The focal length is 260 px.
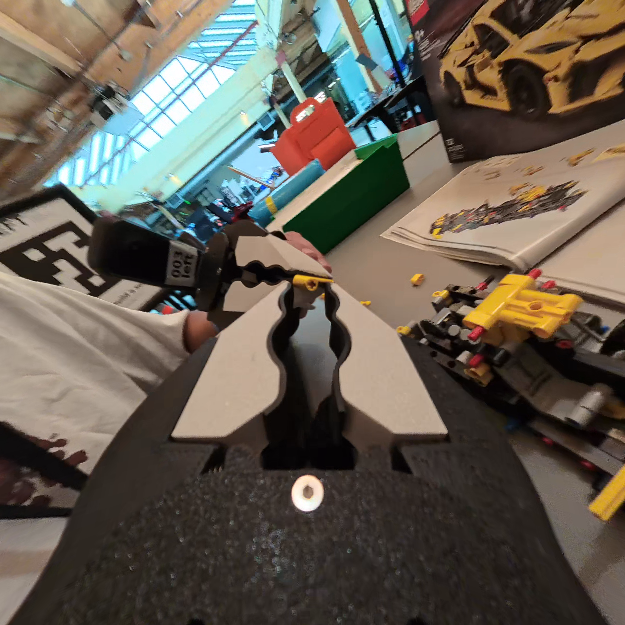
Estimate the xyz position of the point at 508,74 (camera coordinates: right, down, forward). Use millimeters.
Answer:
(244, -297, 327)

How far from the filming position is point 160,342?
41.0cm

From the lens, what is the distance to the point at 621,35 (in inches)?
9.22

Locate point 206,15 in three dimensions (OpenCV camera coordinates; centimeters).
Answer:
(-149.5, -420.0, 371.2)

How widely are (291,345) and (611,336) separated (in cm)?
29.9

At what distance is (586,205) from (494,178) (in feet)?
0.60

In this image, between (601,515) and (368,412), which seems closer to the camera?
(368,412)

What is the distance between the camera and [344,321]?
0.336 feet

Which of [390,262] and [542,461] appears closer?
[542,461]

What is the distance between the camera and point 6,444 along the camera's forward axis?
205mm

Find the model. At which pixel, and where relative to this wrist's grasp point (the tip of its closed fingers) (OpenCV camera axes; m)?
[507,338], offset (0.109, 0.029, -0.007)

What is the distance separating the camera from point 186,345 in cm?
43.1

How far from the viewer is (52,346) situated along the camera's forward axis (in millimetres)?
289

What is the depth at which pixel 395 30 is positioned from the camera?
4.58 m

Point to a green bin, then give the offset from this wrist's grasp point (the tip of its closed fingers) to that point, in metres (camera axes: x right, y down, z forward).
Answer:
(352,199), offset (0.079, -0.208, 0.367)

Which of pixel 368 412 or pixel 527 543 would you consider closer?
pixel 527 543

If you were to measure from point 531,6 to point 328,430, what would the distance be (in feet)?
1.55

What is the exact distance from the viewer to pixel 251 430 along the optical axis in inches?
2.61

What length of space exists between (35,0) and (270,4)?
11.869ft
